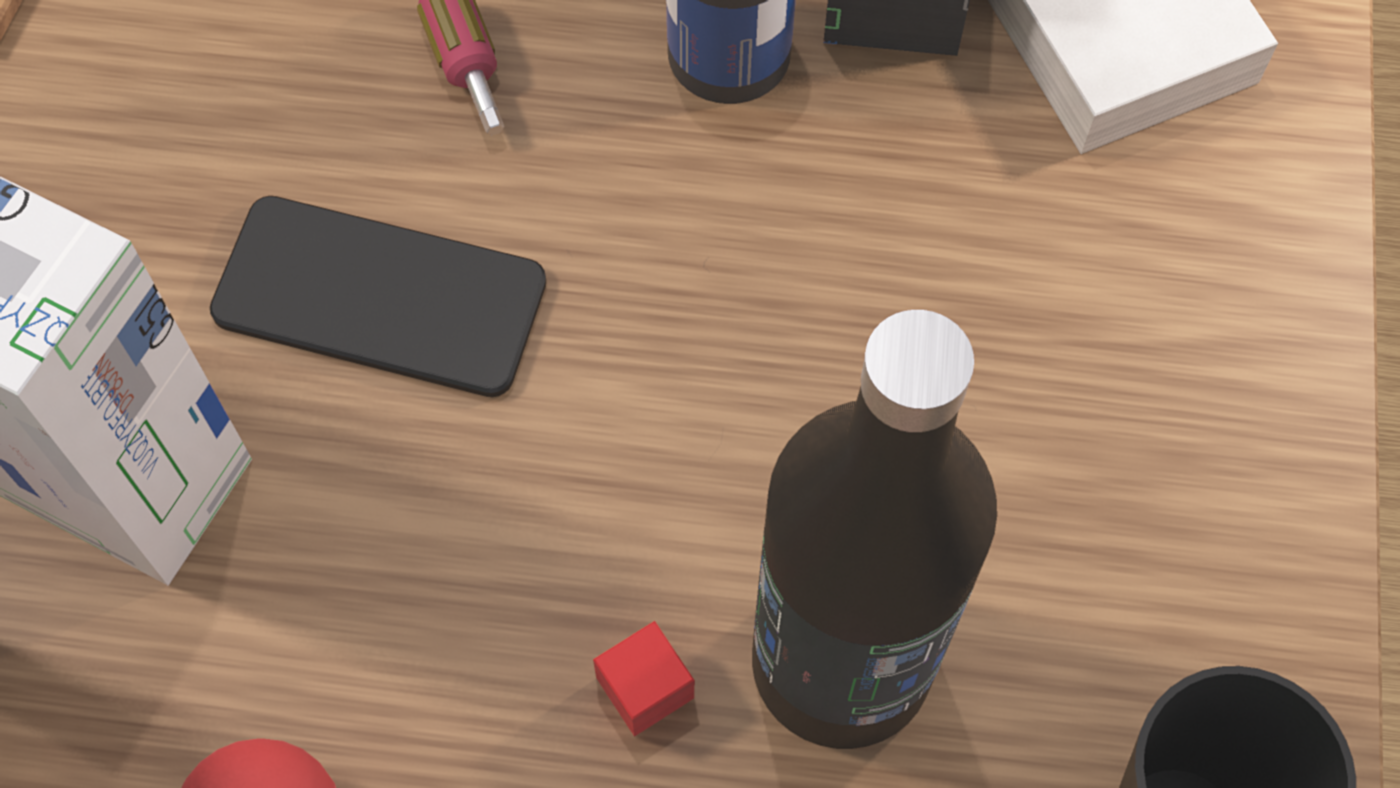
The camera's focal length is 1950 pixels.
Q: does the bottle at (x=873, y=542) sit further than 0.3 m away from the lens
Write 1 for yes and 0 for no.
A: 1
Q: Distance of the cube at (x=644, y=678) from the lens?
A: approx. 0.781 m
Q: Given 2 m, is the phone at (x=379, y=295) nearer the camera than that? Write 1 for yes and 0 for no.
A: 1
Q: How far is the spot at (x=883, y=690) to the phone at (x=379, y=295)?
A: approx. 0.303 m
Q: depth of the screwdriver at (x=463, y=52)
A: approx. 0.904 m
Q: Can you tell how far the spot at (x=1324, y=665) is from the camera?
A: approx. 0.815 m
Q: How far does the spot at (x=164, y=535) lie from the point of view of this shot?
A: approx. 0.800 m
